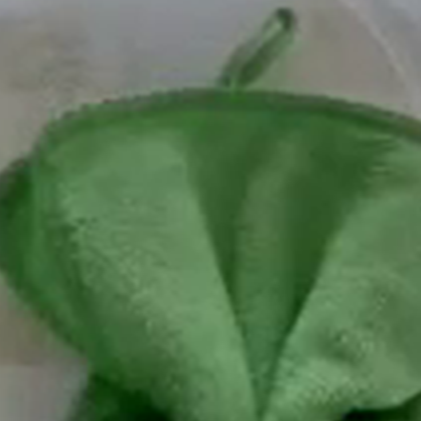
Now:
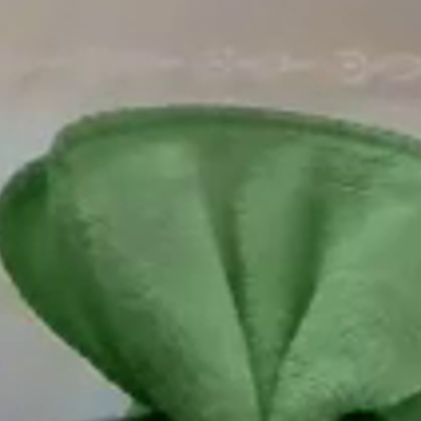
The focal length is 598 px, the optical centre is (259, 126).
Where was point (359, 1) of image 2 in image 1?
out of view
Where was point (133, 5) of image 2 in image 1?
out of view
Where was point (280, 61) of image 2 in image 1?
out of view
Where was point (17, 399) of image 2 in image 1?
out of view
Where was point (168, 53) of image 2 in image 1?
out of view
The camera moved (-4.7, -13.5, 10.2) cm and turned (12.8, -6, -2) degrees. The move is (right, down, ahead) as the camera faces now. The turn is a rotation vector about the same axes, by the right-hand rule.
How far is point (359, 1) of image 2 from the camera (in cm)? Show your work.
Match in image 1: out of view, so can't triangulate
Estimated depth ≈ 25.0 cm
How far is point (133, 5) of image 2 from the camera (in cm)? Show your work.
Match in image 1: out of view, so can't triangulate
Estimated depth ≈ 25.9 cm
